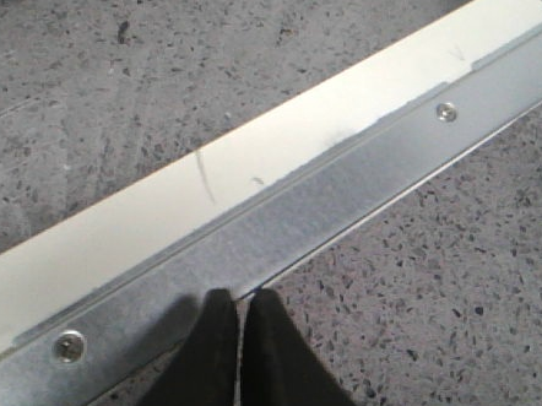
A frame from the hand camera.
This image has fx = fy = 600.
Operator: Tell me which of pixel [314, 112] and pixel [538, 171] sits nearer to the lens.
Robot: Pixel [314, 112].
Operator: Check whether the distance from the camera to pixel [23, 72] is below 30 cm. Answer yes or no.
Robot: Yes.
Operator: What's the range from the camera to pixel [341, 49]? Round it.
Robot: 22 cm.
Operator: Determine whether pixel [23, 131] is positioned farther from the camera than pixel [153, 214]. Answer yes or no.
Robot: Yes.
